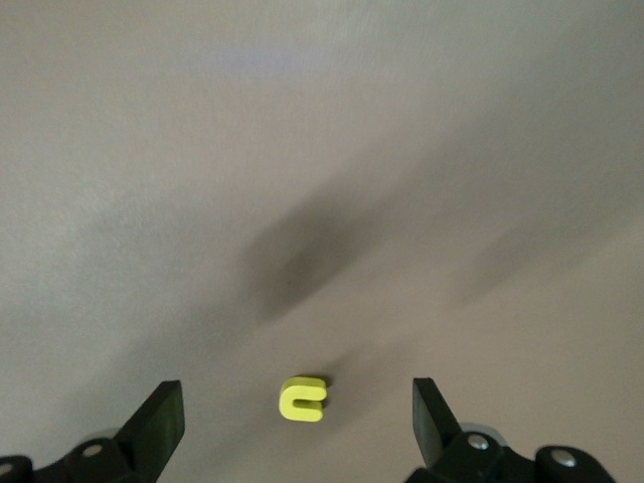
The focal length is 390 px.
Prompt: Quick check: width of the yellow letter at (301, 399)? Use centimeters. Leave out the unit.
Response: 2.5

